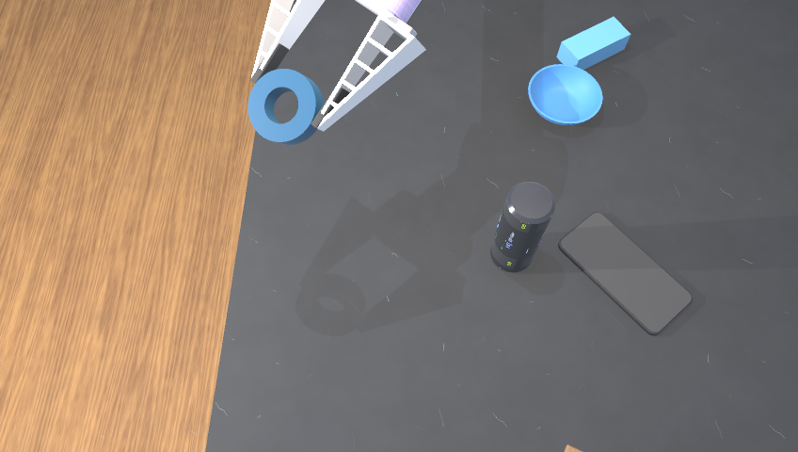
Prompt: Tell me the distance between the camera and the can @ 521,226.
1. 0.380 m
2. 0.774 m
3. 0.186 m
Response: 2

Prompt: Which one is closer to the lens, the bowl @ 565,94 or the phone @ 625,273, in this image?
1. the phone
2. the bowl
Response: 1

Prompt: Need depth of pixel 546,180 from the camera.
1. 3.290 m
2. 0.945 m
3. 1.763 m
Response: 2

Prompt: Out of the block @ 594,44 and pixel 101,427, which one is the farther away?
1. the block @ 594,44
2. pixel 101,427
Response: 2

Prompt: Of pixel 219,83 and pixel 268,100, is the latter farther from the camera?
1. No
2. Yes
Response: 1

